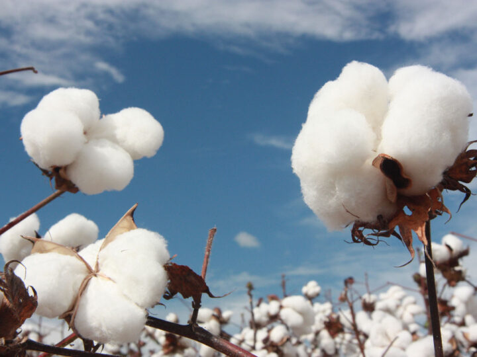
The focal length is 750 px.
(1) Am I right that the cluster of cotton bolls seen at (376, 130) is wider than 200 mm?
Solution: No.
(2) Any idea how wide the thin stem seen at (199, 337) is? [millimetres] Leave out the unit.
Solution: 6
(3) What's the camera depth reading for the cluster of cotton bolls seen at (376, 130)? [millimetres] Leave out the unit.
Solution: 354
